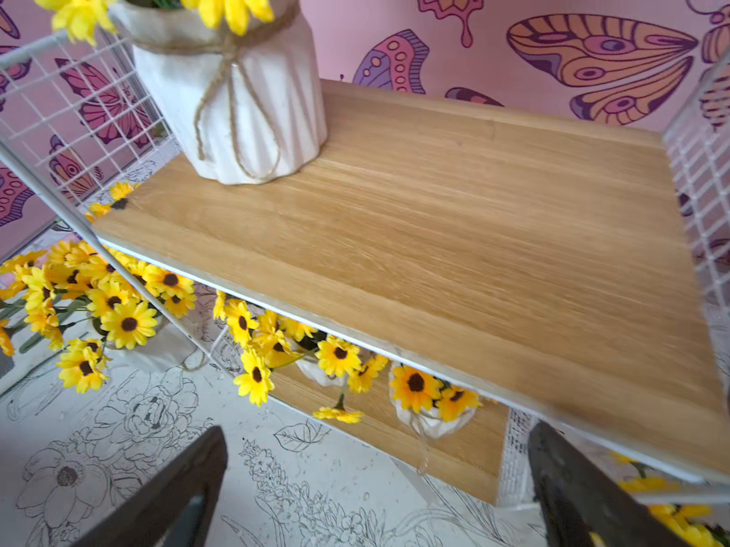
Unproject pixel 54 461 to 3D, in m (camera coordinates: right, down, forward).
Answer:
(-0.327, 0.184, 0.339)

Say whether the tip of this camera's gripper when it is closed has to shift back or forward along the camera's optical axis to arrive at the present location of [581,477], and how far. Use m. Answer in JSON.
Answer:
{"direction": "back", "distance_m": 0.024}

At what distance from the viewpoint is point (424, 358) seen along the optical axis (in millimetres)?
121

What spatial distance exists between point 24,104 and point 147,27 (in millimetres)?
640

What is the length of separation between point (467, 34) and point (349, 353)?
15.85 inches

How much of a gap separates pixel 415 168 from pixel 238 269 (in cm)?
11.2

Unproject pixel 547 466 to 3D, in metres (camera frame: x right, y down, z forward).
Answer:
(0.051, 0.050, 0.084)

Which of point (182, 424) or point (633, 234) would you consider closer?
point (633, 234)

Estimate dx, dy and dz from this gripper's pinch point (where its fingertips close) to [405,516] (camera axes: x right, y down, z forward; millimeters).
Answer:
(35, 168, 200)

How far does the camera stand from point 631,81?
1.137ft

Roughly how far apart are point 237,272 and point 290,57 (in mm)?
102

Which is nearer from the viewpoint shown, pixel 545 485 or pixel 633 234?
pixel 545 485

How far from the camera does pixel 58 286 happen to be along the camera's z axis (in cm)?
29.8

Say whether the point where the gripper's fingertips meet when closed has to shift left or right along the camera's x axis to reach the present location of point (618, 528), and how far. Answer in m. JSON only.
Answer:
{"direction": "right", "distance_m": 0.047}

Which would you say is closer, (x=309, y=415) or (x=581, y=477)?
(x=581, y=477)

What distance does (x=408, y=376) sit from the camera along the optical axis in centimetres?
23.0

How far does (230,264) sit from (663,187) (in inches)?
9.17

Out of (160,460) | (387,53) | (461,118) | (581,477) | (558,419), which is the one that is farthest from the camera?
(387,53)

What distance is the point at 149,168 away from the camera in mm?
618

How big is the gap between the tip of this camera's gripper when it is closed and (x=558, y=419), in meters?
0.064

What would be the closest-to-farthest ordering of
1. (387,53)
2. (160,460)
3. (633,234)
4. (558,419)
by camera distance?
1. (558,419)
2. (633,234)
3. (160,460)
4. (387,53)

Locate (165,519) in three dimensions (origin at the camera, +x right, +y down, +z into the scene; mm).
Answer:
(-45, 52, 72)

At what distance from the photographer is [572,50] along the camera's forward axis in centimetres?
35.3

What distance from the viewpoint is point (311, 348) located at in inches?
11.29

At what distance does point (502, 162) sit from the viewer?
0.183m

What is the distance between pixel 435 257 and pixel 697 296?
110 mm

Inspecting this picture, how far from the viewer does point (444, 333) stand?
12.4 cm
